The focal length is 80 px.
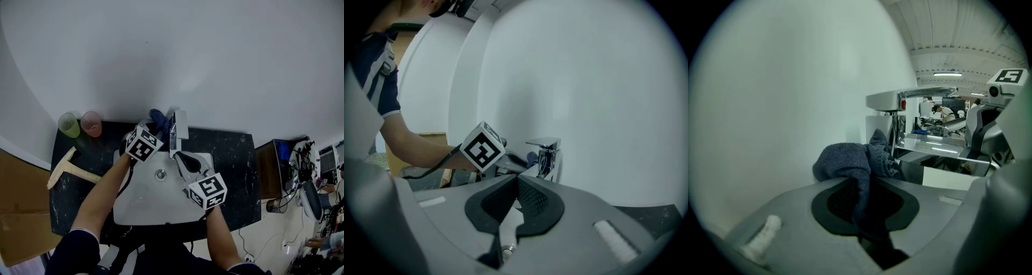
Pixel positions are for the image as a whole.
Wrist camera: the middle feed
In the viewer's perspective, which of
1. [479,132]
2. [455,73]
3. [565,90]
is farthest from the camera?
[455,73]

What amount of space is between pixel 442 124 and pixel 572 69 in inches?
37.52

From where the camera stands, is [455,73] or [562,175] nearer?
[562,175]

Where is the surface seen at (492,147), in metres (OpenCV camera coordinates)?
(-0.042, 0.019, 0.140)

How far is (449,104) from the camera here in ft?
1.35

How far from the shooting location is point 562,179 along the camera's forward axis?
215 millimetres

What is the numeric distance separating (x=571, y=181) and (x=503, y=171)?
0.664ft

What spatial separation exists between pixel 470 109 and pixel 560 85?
55.4 centimetres

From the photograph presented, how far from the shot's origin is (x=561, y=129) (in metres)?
0.21

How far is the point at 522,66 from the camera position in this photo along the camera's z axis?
0.927ft

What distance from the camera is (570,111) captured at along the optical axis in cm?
19.5

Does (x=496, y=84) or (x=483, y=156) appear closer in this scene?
(x=483, y=156)

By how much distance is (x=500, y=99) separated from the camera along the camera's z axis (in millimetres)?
378

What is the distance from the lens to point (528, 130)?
0.950ft

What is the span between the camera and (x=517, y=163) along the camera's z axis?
0.24 m

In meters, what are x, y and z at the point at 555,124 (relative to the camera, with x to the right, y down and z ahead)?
(0.114, -0.033, 0.227)

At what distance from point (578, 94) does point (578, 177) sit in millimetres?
231
